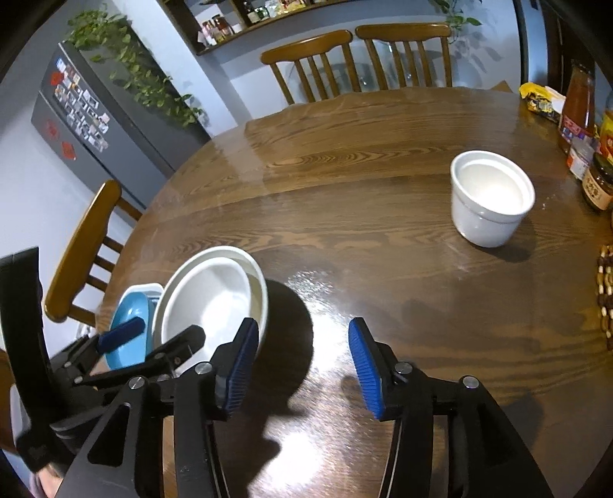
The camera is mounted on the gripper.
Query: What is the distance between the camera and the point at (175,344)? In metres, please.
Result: About 0.125 m.
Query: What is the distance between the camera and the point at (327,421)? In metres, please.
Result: About 0.157 m.
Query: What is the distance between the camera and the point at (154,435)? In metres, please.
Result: About 0.051 m.
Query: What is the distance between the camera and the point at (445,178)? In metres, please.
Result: About 0.232 m.
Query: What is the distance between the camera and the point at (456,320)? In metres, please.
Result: About 0.160 m.
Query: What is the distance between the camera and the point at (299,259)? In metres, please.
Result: About 0.247 m.
